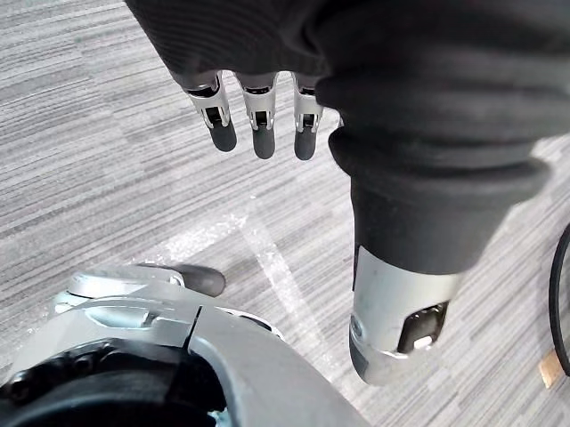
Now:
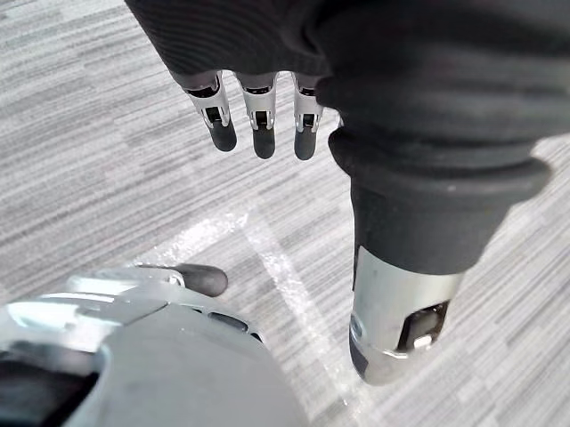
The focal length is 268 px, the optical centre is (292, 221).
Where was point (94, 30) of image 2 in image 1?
[93, 15]
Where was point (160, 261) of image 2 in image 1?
[159, 261]
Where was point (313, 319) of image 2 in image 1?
[304, 317]
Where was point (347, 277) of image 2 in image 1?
[337, 277]
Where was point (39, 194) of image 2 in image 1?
[33, 188]
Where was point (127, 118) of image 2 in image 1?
[127, 113]
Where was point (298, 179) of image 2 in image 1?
[295, 183]
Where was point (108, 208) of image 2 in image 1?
[106, 205]
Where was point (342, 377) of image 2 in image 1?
[328, 369]
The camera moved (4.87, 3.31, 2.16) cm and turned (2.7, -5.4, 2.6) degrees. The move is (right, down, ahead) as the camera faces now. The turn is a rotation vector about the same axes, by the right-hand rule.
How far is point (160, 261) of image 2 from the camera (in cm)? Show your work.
In image 1: (159, 261)
Lens distortion: small
Corrected for the turn = (159, 261) rotated by (-2.7, 5.4, -2.6) degrees = (190, 277)
Disparity in x = 190 − 160 = 30 px
Pixels from centre = 190 − 292 = -102 px
Depth = (focal length × move right − pixels from centre × move ahead) / disparity = (268 × 4.87 − (-102) × 2.16) / 30 = (1305.16 − (-220.32)) / 30 = 1525.48 / 30 = 50.8 cm
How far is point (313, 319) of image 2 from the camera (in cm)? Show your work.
In image 1: (304, 317)
Lens distortion: small
Corrected for the turn = (304, 317) rotated by (-2.7, 5.4, -2.6) degrees = (335, 331)
Disparity in x = 335 − 313 = 22 px
Pixels from centre = 335 − 292 = 43 px
Depth = (focal length × move right − pixels from centre × move ahead) / disparity = (268 × 4.87 − 43 × 2.16) / 22 = (1305.16 − 92.88) / 22 = 1212.28 / 22 = 55.1 cm
